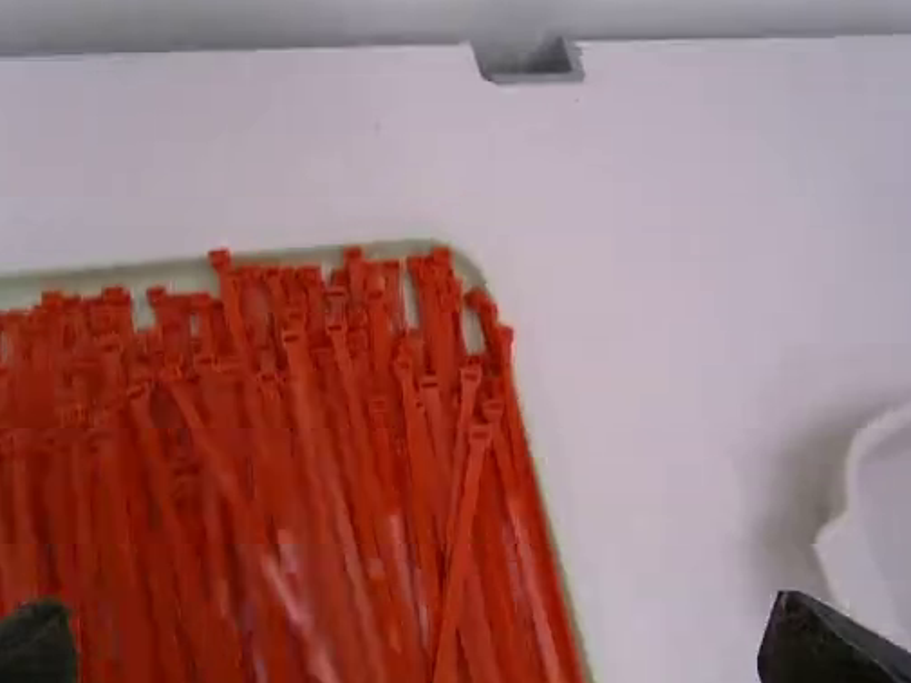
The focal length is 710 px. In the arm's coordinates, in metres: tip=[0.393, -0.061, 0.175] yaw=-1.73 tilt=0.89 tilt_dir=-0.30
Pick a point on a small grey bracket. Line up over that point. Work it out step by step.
Small grey bracket: at (526, 60)
Where the gripper would land: (334, 673)
Offset right in the image ≈ 0.106 m
Offset up in the image ≈ 0.354 m
Image right, in the arm's axes = (cos(yaw), sin(yaw)) = (cos(-1.73), sin(-1.73)) = (-0.159, -0.987)
Image up, in the arm's axes = (-sin(yaw), cos(yaw)) = (0.987, -0.159)
Move = offset right · image right + offset up · image up = 0.106 · (-0.159, -0.987) + 0.354 · (0.987, -0.159) = (0.333, -0.161) m
New position = tip + move = (0.393, -0.061) + (0.333, -0.161) = (0.726, -0.222) m
Length of the move = √(0.333² + (-0.161)²) = 0.370 m
Lined up already (within 0.02 m)? 0.370 ≥ 0.02, so no
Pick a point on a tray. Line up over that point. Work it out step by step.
Tray: at (38, 277)
Where the gripper would land: (334, 673)
Offset right in the image ≈ -0.135 m
Offset up in the image ≈ 0.159 m
Image right, in the arm's axes = (cos(yaw), sin(yaw)) = (cos(-1.73), sin(-1.73)) = (-0.159, -0.987)
Image up, in the arm's axes = (-sin(yaw), cos(yaw)) = (0.987, -0.159)
Move = offset right · image right + offset up · image up = -0.135 · (-0.159, -0.987) + 0.159 · (0.987, -0.159) = (0.178, 0.108) m
New position = tip + move = (0.393, -0.061) + (0.178, 0.108) = (0.571, 0.047) m
Length of the move = √(0.178² + 0.108²) = 0.208 m
Lined up already (within 0.02 m)? 0.208 ≥ 0.02, so no
